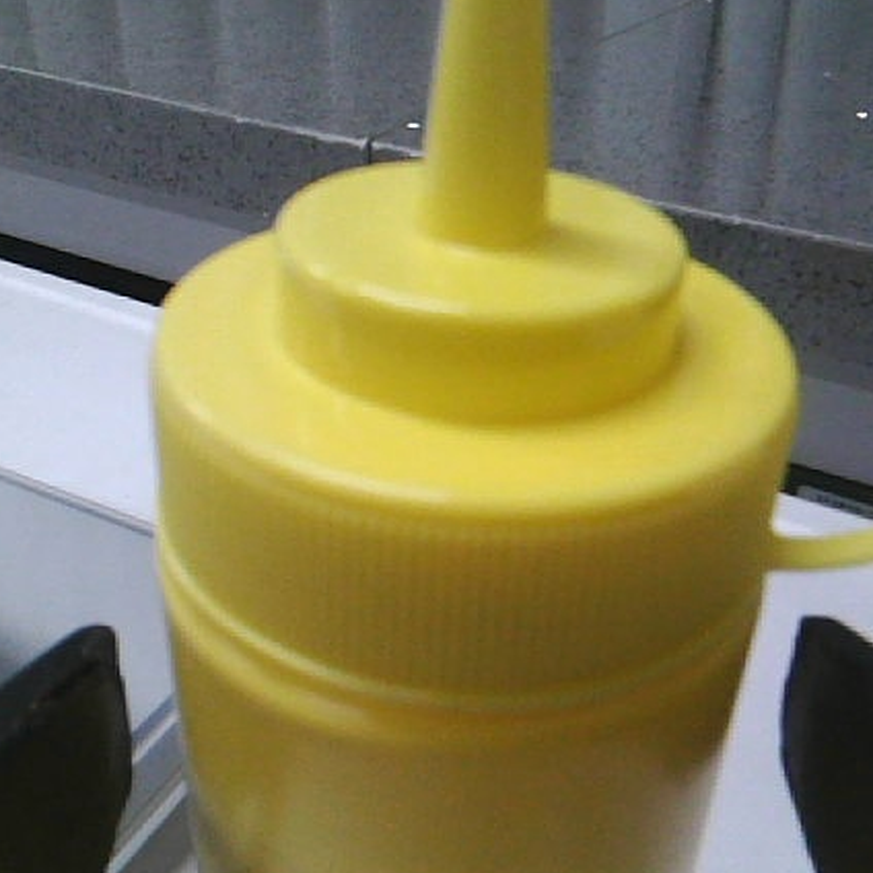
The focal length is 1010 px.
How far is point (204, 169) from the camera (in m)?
0.423
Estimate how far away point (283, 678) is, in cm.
8.4
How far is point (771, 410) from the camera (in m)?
0.091
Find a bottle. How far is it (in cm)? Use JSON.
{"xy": [476, 429], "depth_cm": 7.9}
